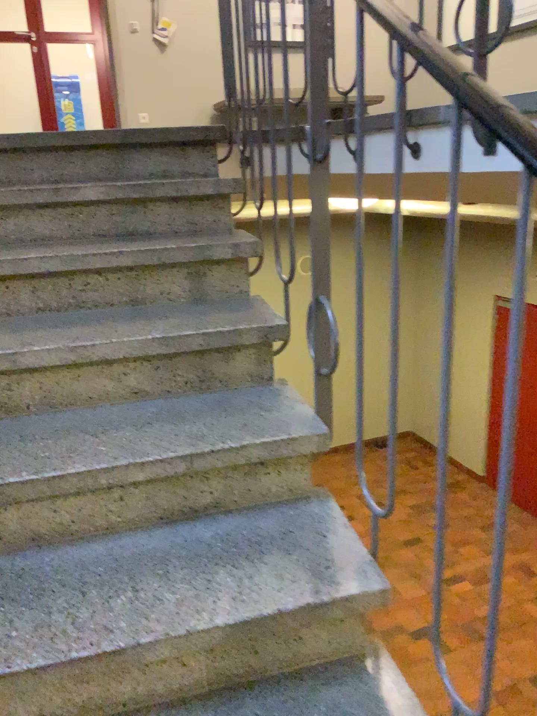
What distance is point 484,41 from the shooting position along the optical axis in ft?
4.84

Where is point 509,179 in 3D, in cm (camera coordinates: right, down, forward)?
(67, -47, 165)

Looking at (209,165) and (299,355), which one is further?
(209,165)

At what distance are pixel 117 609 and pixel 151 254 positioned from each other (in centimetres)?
98

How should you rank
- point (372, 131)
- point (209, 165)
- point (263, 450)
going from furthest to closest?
point (209, 165), point (372, 131), point (263, 450)

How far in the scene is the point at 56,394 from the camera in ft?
4.70

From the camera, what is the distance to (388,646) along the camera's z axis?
1.06 m

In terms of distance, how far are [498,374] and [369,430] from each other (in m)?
0.81

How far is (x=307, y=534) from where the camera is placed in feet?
3.89

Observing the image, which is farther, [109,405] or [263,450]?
[109,405]

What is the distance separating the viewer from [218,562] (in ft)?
3.65

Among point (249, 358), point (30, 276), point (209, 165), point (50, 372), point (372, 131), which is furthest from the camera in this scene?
point (209, 165)

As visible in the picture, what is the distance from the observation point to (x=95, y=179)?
200cm

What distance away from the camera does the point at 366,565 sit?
1094 mm

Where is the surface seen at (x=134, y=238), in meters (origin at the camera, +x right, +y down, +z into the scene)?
(-0.42, -0.36, 1.89)

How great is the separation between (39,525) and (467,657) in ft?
2.71

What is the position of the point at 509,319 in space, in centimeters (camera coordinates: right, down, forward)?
(27, -3, 66)

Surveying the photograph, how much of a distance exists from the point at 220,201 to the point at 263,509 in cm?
110

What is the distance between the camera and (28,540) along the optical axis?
1.20 m

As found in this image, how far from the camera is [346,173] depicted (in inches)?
88.3

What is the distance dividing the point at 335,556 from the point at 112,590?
41 centimetres

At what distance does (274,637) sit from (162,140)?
174 cm

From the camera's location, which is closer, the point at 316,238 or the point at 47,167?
the point at 316,238
